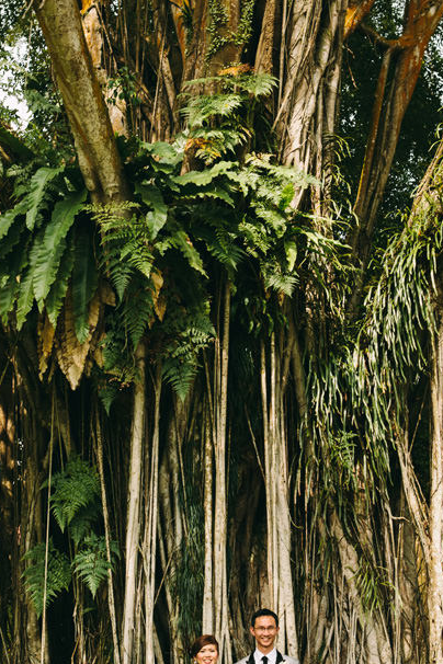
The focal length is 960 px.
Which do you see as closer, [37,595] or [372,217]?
[37,595]

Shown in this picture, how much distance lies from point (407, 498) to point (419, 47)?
4.04 meters

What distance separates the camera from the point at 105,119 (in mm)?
5116

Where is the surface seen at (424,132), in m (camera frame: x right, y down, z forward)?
(1.99, -1.96, 9.42)

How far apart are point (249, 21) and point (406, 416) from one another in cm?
273

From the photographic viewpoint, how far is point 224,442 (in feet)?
19.1

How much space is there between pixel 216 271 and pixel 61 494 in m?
1.67

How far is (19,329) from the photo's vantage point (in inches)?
203

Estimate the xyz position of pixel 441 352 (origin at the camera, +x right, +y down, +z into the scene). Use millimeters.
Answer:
(1399, 130, 6107)

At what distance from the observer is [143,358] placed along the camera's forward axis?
572cm

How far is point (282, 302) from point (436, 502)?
1542 mm

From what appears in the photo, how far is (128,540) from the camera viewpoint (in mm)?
5659

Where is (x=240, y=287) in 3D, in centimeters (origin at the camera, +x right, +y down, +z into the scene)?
(12, -28, 599)

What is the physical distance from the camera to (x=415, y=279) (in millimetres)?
6025

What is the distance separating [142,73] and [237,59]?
4.21ft

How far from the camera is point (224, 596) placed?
556cm

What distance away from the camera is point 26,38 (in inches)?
343

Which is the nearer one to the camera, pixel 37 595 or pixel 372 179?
pixel 37 595

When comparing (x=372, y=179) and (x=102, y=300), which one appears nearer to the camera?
(x=102, y=300)

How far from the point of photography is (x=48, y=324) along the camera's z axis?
17.9 feet

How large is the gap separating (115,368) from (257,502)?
139 cm
